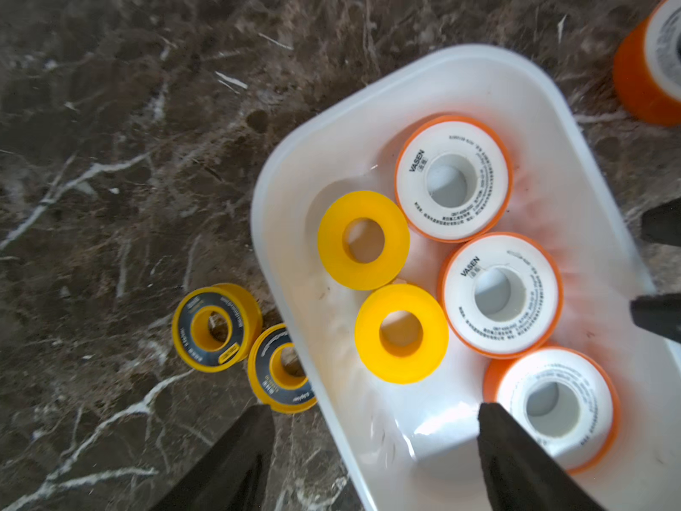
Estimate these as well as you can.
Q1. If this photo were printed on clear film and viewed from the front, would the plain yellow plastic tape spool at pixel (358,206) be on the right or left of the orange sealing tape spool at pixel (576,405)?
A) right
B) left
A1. B

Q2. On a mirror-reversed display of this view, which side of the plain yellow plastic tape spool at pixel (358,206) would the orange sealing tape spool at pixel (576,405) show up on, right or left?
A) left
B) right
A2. A

